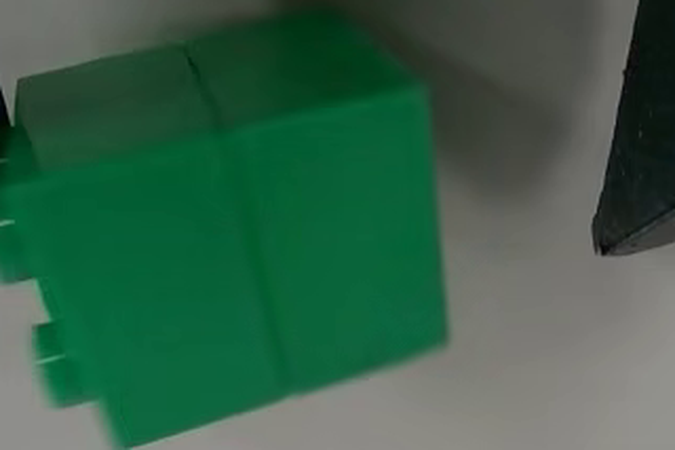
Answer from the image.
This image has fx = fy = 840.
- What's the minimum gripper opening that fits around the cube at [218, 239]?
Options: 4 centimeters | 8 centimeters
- 4 centimeters
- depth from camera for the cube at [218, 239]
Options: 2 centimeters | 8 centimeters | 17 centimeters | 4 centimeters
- 8 centimeters
